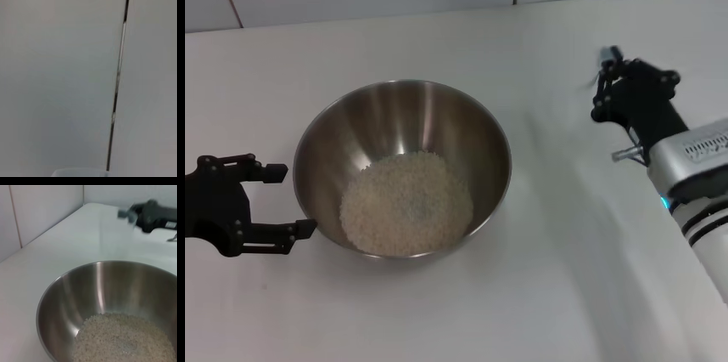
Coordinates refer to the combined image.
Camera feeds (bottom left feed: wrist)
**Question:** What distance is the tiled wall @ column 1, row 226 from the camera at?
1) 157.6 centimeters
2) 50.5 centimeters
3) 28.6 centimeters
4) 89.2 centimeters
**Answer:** 2

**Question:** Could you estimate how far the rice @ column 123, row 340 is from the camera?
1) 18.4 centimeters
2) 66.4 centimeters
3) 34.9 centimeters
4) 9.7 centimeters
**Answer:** 3

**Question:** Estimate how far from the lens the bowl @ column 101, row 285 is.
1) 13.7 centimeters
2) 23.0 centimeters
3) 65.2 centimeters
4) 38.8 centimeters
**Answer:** 4

